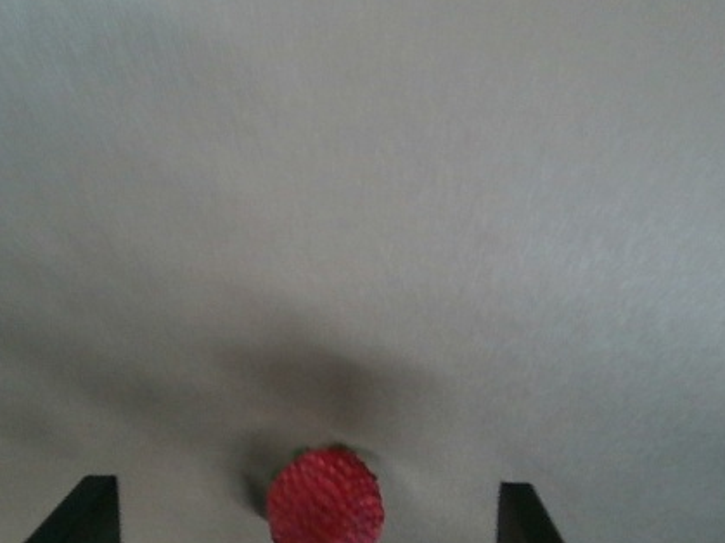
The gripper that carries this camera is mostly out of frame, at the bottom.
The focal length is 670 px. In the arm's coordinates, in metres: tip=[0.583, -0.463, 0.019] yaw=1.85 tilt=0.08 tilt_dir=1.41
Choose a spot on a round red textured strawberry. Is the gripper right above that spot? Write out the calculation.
Round red textured strawberry: pixel (326, 509)
Spot straight below the gripper: (309, 522)
Offset right in the image ≈ 0.004 m
Offset up in the image ≈ 0.004 m
Image right, in the arm's axes = (cos(yaw), sin(yaw)) = (cos(1.85), sin(1.85)) = (-0.276, 0.961)
Image up, in the arm's axes = (-sin(yaw), cos(yaw)) = (-0.961, -0.276)
Move = offset right × image right + offset up × image up = 0.004 × (-0.276, 0.961) + 0.004 × (-0.961, -0.276) = (-0.005, 0.003) m
Goal = tip + move = (0.583, -0.463) + (-0.005, 0.003) = (0.578, -0.460) m
Length of the move = √((-0.005)² + 0.003²) = 0.006 m
Lined up (within 0.02 m)? 0.006 < 0.02, so yes
